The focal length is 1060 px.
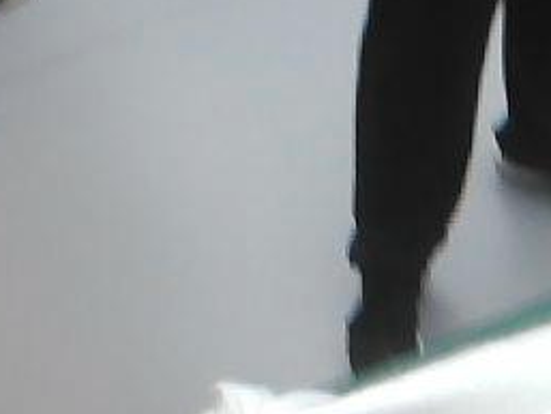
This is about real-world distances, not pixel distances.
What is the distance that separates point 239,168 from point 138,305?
1.160 ft

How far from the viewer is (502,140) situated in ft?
5.740

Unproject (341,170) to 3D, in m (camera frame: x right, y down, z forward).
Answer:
(0.120, -0.066, 1.933)

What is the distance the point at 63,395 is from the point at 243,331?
309 mm

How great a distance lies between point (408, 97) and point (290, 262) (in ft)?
1.980

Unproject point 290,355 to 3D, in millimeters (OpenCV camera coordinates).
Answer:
(23, 233, 1656)

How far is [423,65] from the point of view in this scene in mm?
1213

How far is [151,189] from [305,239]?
35.3 centimetres

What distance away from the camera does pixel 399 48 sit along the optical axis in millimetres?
1207

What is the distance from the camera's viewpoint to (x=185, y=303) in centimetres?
178.0

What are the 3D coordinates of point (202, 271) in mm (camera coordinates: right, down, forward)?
(-126, 112, 1825)

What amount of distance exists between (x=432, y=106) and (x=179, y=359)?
665 mm

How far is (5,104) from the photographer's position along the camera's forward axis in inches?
91.55

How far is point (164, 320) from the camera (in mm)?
1763

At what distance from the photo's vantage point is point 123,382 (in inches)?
66.42

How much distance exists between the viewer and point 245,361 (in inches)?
65.50

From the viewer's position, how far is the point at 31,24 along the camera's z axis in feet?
8.324

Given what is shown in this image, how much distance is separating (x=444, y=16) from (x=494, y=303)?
60.3cm
